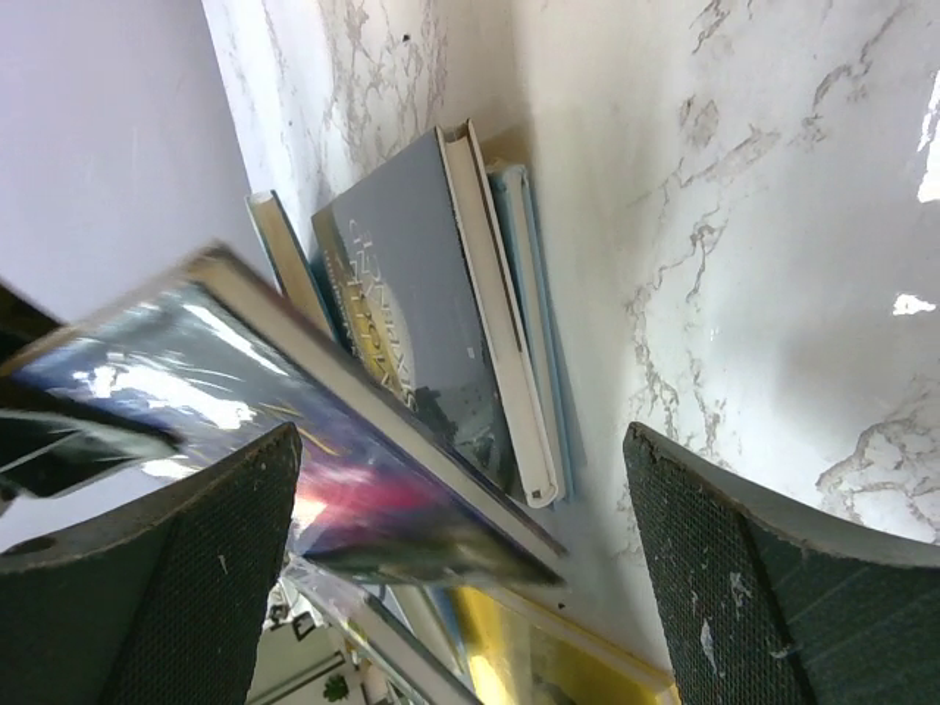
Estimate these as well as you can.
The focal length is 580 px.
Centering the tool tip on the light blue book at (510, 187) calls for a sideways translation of 1.9 centimetres to the right.
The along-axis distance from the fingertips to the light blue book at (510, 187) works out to 10.5 centimetres.
